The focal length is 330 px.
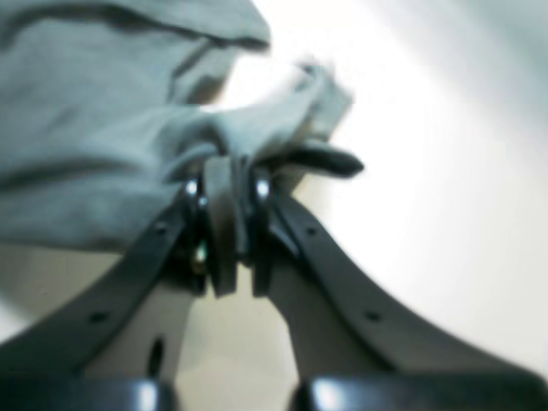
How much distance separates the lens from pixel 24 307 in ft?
0.727

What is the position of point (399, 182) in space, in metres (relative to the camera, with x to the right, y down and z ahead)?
(0.130, -0.024, 0.358)

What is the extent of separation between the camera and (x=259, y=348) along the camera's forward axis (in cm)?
27.5

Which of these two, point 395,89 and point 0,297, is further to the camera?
point 395,89

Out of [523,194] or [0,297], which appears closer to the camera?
[0,297]

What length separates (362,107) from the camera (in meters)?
0.367

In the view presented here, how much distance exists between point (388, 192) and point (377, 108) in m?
0.096

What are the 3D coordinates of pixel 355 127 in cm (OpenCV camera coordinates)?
(8.4, -8.2, 35.6)

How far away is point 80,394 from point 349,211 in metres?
0.311

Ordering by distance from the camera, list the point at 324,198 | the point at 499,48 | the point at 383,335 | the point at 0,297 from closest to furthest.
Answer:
1. the point at 383,335
2. the point at 0,297
3. the point at 324,198
4. the point at 499,48

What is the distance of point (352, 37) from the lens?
38.7 centimetres

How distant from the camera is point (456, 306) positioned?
0.347 m

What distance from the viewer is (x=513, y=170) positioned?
41.8 centimetres

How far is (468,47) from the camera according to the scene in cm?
44.6

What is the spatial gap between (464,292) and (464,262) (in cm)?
3.0

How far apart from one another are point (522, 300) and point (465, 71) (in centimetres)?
27.6

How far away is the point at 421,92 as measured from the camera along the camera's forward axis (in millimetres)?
400
